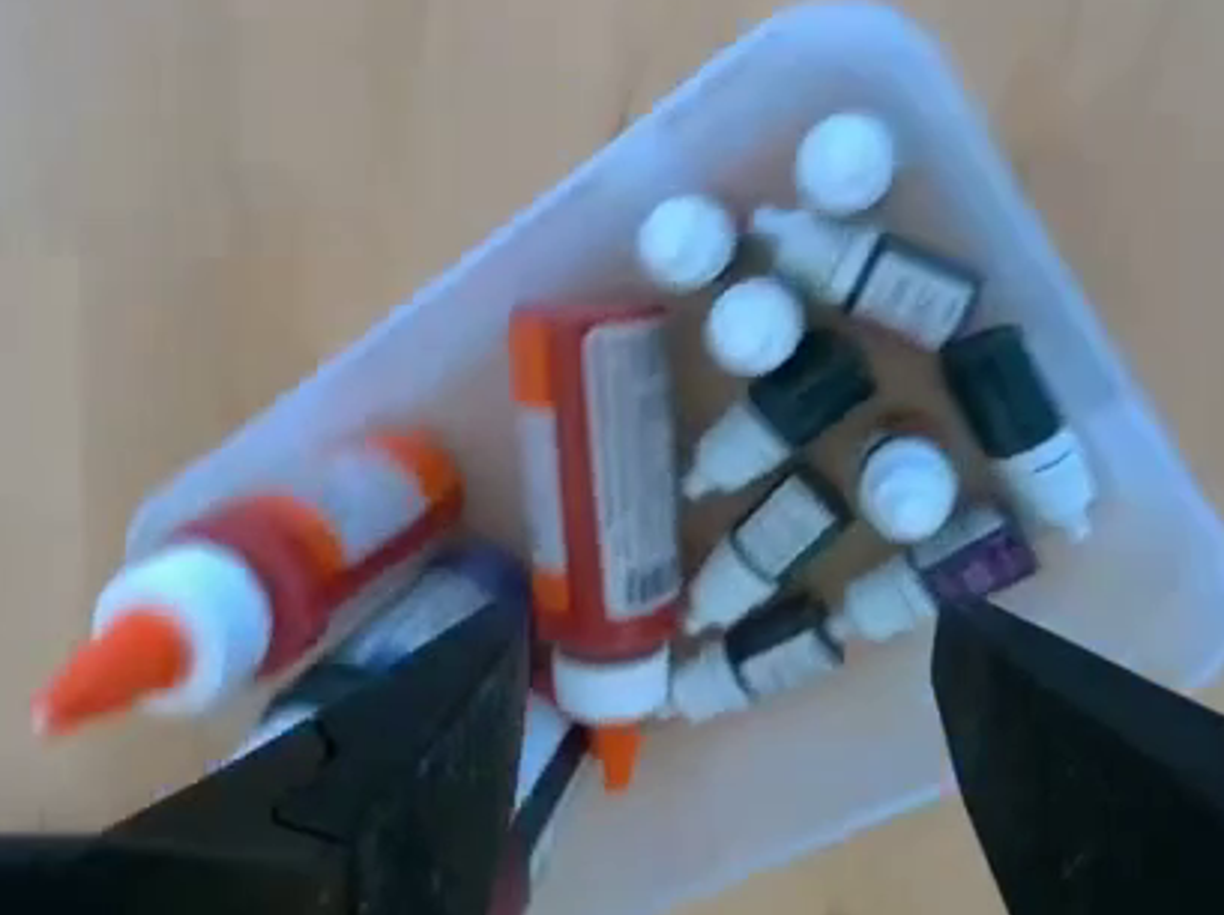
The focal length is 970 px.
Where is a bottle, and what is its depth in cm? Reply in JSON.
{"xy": [860, 267], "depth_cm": 19.8}
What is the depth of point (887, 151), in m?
0.18
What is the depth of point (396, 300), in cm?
24.4
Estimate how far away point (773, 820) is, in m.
0.25
